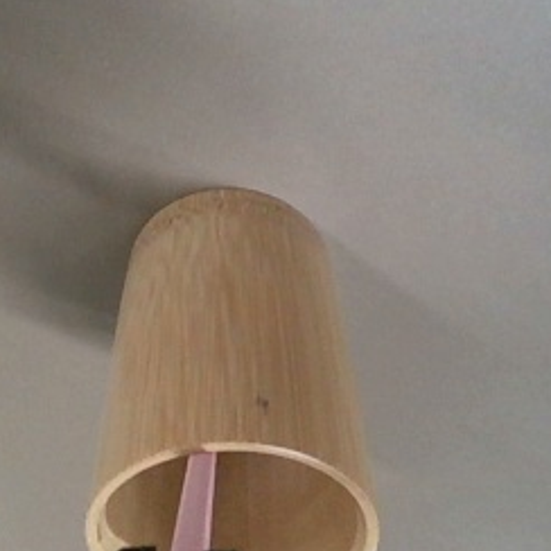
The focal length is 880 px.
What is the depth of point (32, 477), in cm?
42.2
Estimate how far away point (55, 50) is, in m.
0.287
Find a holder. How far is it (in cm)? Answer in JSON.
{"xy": [240, 407], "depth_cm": 22.5}
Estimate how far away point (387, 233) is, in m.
0.330
